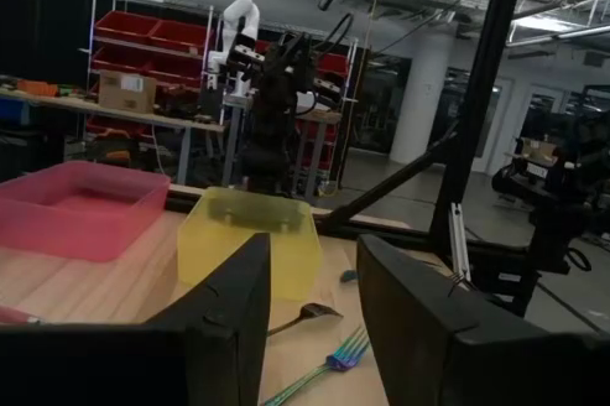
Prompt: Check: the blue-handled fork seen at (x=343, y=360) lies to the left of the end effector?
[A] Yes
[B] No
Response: [B]

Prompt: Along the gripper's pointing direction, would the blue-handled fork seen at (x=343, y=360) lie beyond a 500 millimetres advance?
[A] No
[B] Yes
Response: [A]

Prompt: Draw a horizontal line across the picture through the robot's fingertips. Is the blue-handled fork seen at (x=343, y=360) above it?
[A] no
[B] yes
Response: [A]

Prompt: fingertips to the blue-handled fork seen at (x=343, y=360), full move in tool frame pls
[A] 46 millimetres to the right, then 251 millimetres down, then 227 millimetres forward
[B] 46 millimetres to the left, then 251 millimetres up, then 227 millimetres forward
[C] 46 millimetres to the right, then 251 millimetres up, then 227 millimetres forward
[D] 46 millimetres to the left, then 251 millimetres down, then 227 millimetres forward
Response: [A]

